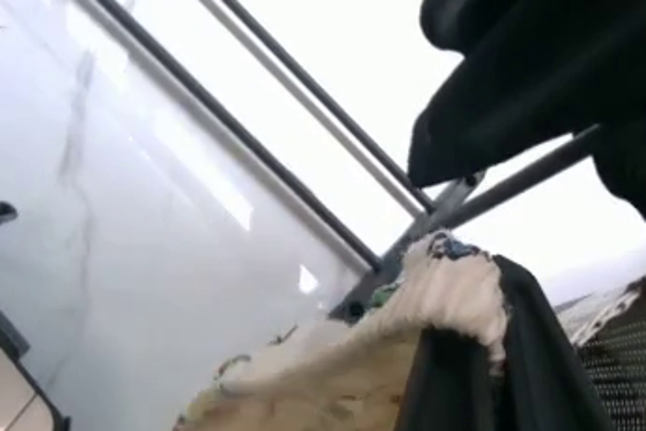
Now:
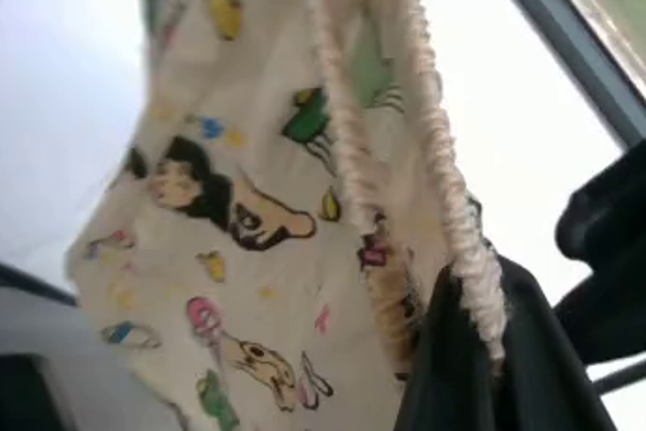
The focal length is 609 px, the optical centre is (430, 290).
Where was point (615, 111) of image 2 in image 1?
out of view
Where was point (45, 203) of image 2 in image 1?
out of view
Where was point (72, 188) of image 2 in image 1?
out of view
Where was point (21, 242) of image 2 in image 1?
out of view
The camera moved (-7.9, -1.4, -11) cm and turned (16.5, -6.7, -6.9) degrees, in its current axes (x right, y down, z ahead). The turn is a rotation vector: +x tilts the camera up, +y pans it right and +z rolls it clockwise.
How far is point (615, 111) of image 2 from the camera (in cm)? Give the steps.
In image 1: out of view, so can't triangulate
Estimated depth ≈ 120.5 cm
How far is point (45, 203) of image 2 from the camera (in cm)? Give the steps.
In image 1: out of view, so can't triangulate
Estimated depth ≈ 88.1 cm
